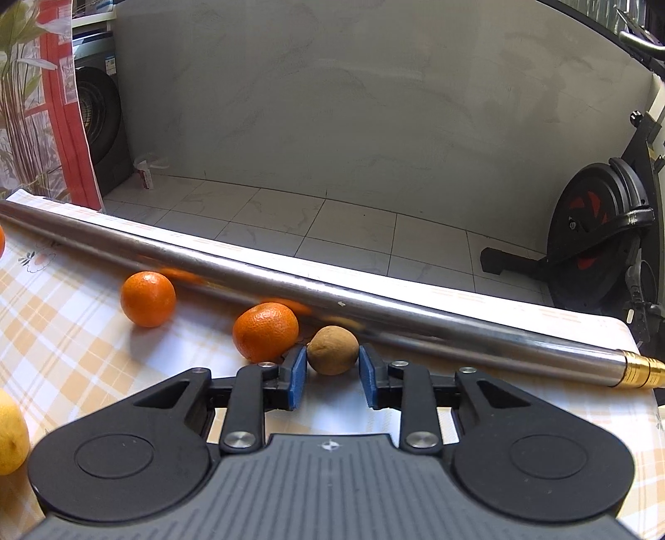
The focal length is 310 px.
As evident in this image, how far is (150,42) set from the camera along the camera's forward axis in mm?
878

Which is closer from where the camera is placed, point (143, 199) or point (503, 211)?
point (503, 211)

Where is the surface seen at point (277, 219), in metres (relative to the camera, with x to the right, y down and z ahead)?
(-0.196, -0.208, 1.109)

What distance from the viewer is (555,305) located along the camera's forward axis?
2.627 ft

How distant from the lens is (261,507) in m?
0.039

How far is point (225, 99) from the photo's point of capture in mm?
1025

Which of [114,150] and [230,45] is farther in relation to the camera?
[114,150]

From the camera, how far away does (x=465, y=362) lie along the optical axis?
165 millimetres

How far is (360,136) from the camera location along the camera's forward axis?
3.337ft

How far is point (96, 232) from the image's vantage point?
7.98 inches

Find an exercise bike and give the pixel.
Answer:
[599, 233]

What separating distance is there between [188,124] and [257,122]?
345 mm

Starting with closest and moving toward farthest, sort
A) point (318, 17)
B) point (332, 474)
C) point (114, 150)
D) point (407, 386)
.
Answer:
point (332, 474) < point (407, 386) < point (318, 17) < point (114, 150)

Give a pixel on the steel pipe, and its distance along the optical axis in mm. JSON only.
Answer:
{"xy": [291, 287], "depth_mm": 175}

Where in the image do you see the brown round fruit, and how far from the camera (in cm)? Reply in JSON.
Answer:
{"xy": [333, 350], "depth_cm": 12.9}

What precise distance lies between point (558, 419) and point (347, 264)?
902 millimetres

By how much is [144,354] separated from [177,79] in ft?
4.328

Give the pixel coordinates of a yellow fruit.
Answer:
(11,436)

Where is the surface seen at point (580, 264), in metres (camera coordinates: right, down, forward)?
(0.726, -0.033, 0.686)

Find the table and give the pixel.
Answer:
[62,332]

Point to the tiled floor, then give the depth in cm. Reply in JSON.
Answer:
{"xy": [333, 224], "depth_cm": 110.3}

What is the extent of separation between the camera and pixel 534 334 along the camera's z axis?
0.158 meters

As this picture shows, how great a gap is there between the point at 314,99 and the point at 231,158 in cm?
44.7
